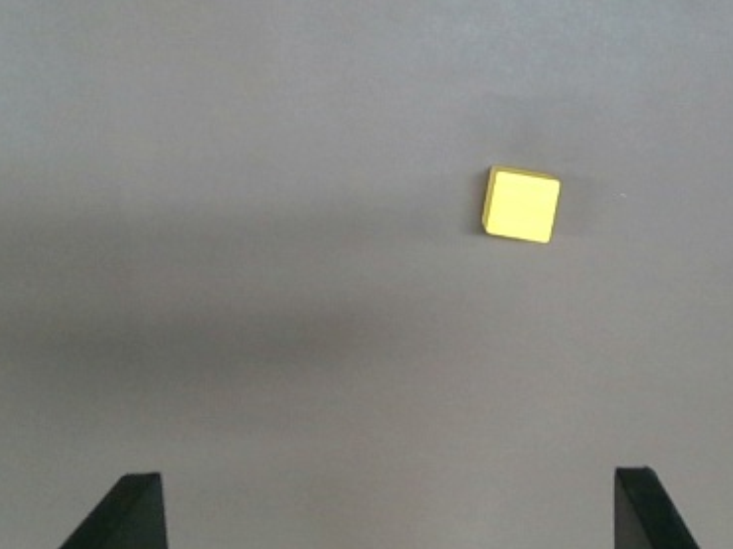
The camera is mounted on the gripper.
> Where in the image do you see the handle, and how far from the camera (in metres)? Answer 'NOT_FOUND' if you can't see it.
NOT_FOUND
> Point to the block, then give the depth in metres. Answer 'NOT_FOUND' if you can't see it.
520,206, 0.58 m
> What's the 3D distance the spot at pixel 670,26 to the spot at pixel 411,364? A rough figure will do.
0.35 m.
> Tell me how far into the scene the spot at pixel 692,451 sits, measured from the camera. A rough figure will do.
0.67 m.
